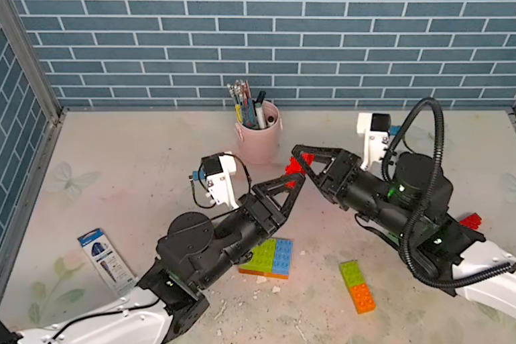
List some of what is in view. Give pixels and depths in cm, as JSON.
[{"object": "pens in cup", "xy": [248, 110], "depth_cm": 103.6}]
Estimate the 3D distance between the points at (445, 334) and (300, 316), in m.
0.261
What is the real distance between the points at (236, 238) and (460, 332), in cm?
49.1
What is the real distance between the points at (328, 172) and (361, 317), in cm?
36.2
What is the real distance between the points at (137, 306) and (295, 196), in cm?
27.1
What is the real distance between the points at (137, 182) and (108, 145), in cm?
13.3
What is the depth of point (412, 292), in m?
0.936
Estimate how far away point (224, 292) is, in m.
0.933
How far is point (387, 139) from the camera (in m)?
0.710
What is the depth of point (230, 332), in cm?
88.2
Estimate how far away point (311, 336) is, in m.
0.880
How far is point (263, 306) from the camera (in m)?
0.916
